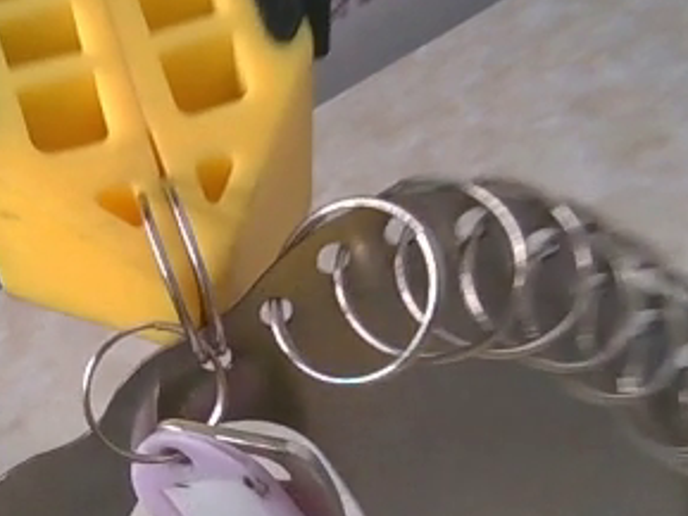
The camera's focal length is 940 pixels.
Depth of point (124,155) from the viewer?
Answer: around 11.6 centimetres
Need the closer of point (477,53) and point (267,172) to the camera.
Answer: point (267,172)
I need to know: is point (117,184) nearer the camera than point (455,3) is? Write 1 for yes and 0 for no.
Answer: 1
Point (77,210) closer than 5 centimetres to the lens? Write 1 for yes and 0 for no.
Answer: 0
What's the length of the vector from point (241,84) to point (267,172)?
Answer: around 1.4 centimetres
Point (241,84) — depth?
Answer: around 12.7 centimetres
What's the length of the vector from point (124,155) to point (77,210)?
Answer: around 0.9 centimetres
